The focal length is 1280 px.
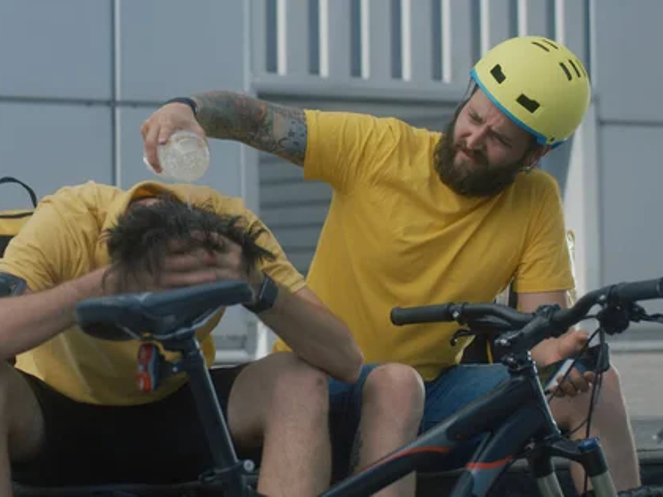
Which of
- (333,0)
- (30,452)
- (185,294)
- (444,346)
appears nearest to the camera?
(185,294)

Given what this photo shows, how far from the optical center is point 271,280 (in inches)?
101

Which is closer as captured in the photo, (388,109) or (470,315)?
(470,315)

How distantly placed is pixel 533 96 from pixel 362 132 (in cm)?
51

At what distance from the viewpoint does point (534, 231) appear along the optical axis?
356cm

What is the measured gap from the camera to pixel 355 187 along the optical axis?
3.58m

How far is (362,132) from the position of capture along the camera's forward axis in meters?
3.59

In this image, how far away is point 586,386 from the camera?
8.79ft

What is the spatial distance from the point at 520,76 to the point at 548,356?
746 mm

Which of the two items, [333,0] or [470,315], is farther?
[333,0]

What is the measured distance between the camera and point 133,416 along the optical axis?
3.13 meters

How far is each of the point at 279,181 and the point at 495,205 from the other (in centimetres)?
666

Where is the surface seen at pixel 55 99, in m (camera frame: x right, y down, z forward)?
(-1.94, -1.05, 8.97)

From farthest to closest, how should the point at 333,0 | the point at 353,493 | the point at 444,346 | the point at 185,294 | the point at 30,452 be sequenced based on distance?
1. the point at 333,0
2. the point at 444,346
3. the point at 30,452
4. the point at 353,493
5. the point at 185,294

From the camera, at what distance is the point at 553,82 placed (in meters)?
3.35

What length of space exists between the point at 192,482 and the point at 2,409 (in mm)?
652

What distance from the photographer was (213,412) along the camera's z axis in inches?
88.2

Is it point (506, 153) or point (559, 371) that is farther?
point (506, 153)

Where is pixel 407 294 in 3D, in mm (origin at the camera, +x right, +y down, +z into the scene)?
(204, 125, 3460)

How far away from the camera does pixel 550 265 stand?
3511 mm

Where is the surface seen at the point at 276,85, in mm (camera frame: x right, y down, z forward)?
(-419, -1240, 9742)

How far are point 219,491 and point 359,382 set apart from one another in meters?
0.46

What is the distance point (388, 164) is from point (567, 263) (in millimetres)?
570
